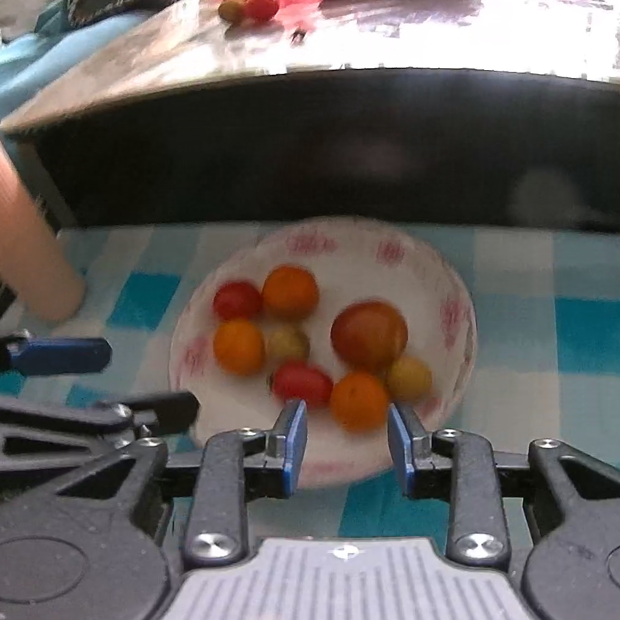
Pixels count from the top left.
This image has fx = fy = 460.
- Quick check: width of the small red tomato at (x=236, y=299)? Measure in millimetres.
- Around 31 millimetres, I'd say.
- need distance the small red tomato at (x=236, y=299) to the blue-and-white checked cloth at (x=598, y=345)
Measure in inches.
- Roughly 8.9 inches.
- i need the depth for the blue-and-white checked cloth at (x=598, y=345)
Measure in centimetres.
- Looks like 24.8 centimetres.
